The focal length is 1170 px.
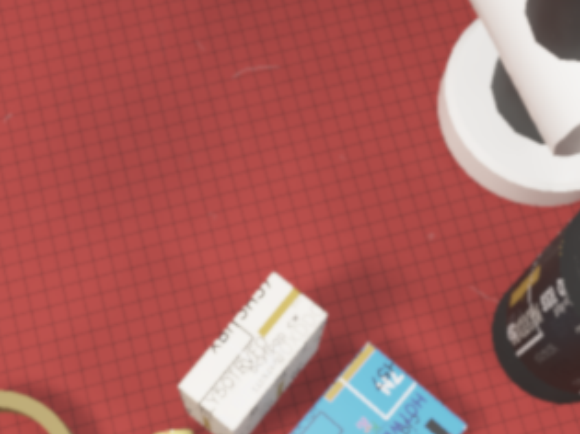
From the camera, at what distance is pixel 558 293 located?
513mm

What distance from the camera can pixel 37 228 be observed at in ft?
2.16

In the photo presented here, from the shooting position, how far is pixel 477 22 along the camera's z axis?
0.67m

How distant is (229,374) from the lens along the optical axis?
0.55 meters

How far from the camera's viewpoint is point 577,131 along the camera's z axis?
55.7 centimetres

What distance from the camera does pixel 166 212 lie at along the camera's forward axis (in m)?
0.66
